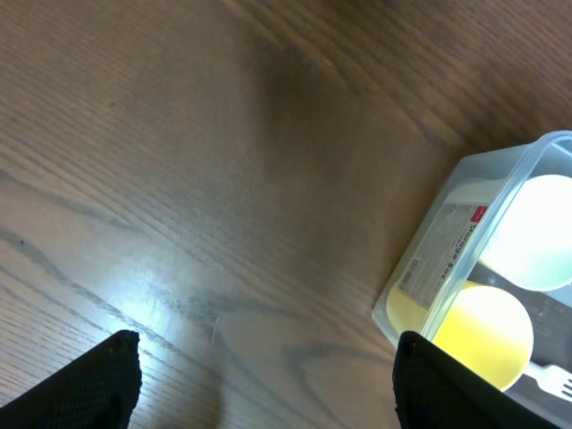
What is the direct line distance between the spot at pixel (x=561, y=134) and the spot at pixel (x=540, y=72)?
[A] 0.259 metres
[B] 0.130 metres
[C] 0.066 metres
-> [B]
What's the range from the camera to the spot at pixel (x=540, y=72)?
[A] 0.035 metres
[B] 0.075 metres
[C] 0.339 metres
[D] 0.159 metres
-> [C]
Distance of the spot at pixel (x=5, y=153) from the lens?
[A] 0.145 metres
[B] 0.527 metres
[C] 0.076 metres
[D] 0.277 metres
-> [D]
